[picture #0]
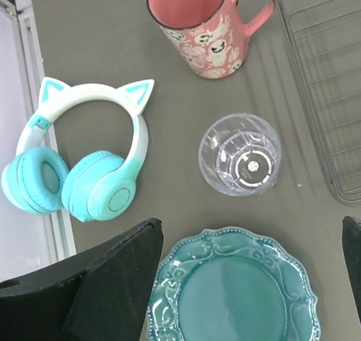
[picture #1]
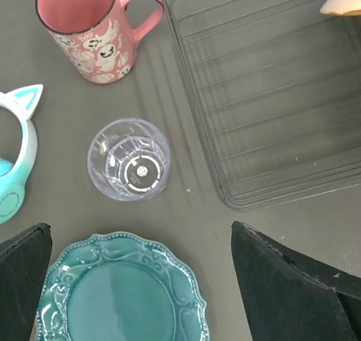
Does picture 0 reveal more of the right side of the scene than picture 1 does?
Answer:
No.
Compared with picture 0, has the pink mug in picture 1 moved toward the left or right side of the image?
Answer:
Left.
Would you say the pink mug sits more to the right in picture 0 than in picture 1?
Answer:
Yes.
